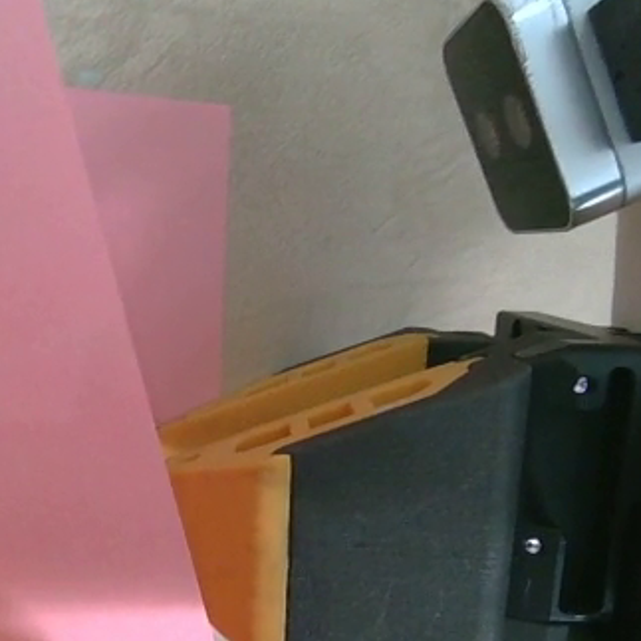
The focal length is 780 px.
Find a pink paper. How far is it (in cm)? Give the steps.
Pixel: (157, 153)
Opposite edges: (146, 97), (222, 383)
Size in pixels = √((222 − 146)² + (383 − 97)²) = 296 px
Real size ≈ 6.2 cm
Depth = focal length × real size ÷ size in pixels = 780 × 6.2 ÷ 296 = 16.3 cm
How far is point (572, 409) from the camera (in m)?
0.115
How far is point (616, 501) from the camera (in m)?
0.115
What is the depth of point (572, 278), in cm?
27.0
